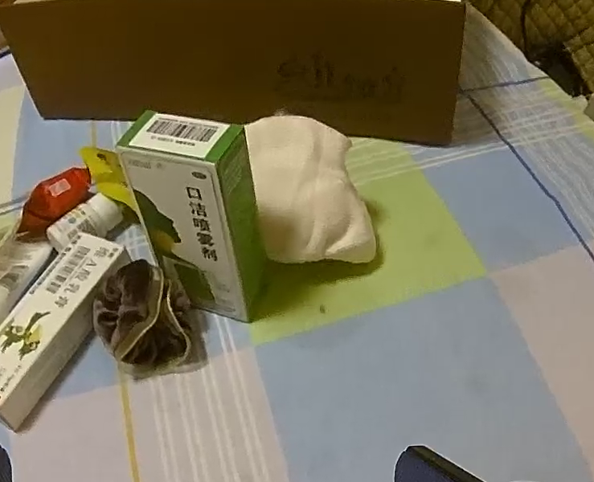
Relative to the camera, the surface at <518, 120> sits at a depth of 45.0 centimeters.
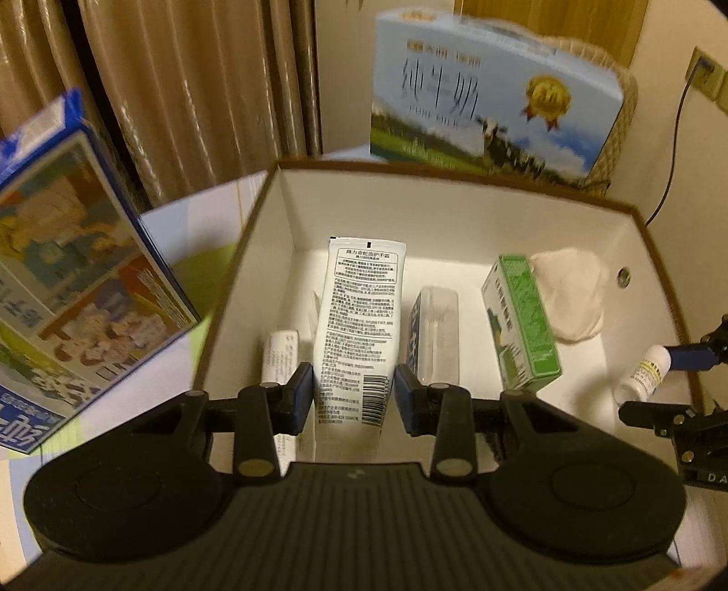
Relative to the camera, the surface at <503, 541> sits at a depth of 3.9 centimeters.
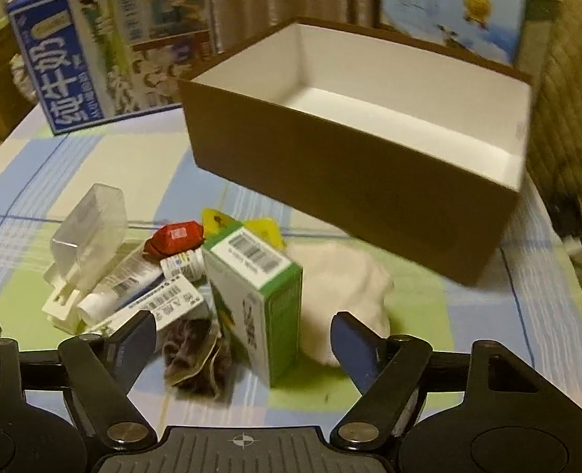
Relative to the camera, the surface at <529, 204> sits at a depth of 41.0 centimeters.
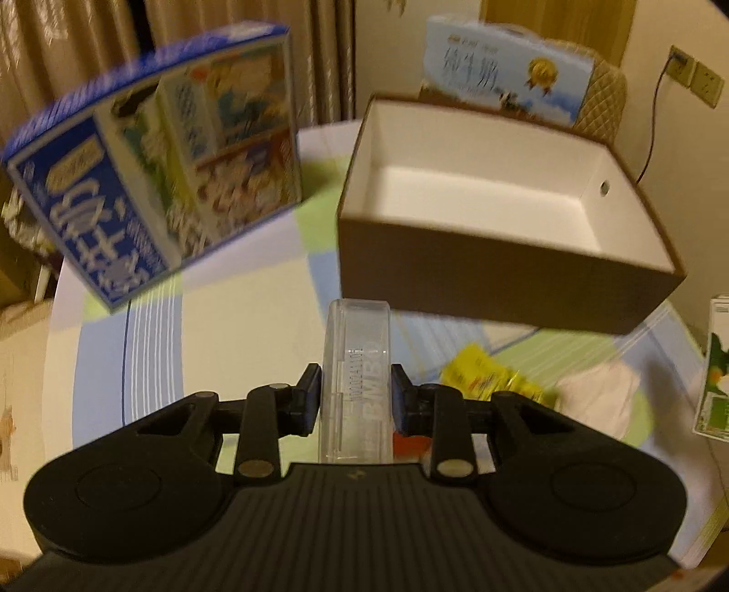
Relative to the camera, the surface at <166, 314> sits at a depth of 32.5 centimeters.
